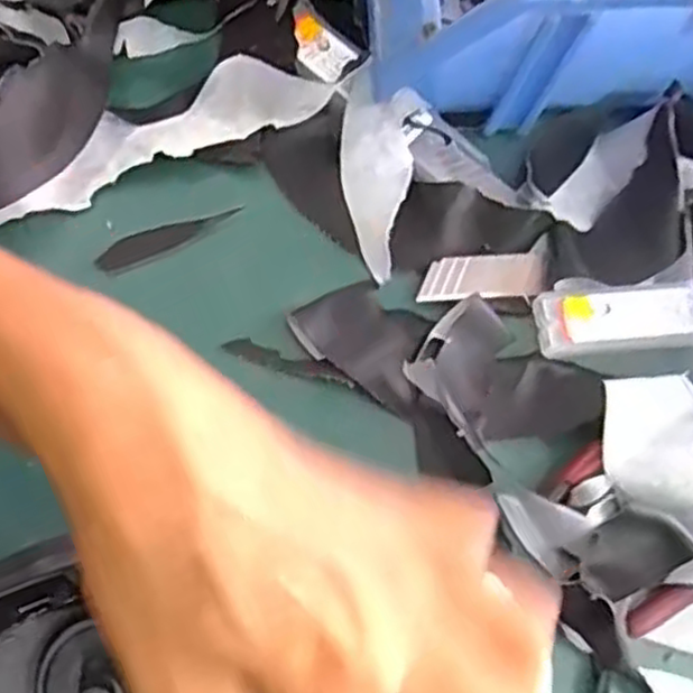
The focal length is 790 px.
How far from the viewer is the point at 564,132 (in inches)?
14.48

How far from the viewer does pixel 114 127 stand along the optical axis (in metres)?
0.33

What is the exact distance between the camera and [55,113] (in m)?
0.31

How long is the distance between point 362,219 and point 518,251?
65mm

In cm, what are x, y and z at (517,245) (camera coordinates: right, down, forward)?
(6.5, -3.9, 34.2)

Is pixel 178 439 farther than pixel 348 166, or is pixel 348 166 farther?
pixel 348 166

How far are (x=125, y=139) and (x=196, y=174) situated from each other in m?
0.03

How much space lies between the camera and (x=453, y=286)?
33.3 centimetres

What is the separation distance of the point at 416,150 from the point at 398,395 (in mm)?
103

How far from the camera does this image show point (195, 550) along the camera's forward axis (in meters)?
0.15

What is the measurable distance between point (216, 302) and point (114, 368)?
6.57 inches

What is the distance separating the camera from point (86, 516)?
14.6 centimetres

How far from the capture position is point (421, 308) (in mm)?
329

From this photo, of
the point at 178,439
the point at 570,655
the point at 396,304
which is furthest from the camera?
the point at 396,304

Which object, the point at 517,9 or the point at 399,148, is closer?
the point at 517,9

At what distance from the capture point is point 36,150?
12.11 inches

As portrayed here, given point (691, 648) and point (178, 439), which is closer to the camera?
point (178, 439)

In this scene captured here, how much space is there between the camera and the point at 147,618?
0.15 m

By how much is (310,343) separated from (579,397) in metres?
0.11

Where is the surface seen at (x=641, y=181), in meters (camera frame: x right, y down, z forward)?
(0.115, -0.065, 0.355)

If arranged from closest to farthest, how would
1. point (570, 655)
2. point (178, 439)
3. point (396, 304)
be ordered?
point (178, 439) < point (570, 655) < point (396, 304)

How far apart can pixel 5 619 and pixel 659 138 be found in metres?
0.30

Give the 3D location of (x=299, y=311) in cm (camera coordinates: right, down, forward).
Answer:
(-2.2, -1.3, 32.1)
